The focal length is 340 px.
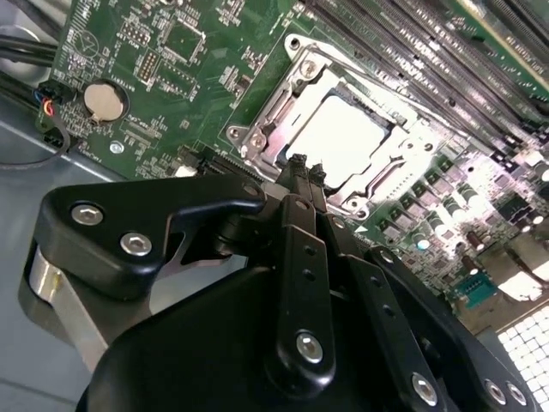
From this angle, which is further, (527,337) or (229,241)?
(527,337)

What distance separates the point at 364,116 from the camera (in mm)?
176

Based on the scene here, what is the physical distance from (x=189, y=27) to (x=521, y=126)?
0.586ft

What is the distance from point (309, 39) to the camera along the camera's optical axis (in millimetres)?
163

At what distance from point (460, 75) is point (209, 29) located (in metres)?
0.13

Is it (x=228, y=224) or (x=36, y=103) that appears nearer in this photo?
(x=228, y=224)

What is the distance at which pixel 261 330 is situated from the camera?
0.231 ft

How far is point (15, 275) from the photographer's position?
0.27 meters

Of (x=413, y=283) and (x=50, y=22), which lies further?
(x=50, y=22)

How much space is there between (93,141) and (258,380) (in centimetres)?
18.1

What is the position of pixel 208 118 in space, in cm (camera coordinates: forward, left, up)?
(18.6, 3.5, 4.7)

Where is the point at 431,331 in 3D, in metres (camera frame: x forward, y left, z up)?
(0.094, -0.044, -0.035)

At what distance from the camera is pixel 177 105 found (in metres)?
0.18

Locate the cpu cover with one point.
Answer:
(403,142)

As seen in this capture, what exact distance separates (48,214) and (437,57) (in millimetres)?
174

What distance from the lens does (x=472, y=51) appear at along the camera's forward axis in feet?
0.53

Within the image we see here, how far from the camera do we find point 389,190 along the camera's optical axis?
208 millimetres

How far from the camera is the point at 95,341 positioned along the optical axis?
0.06 m
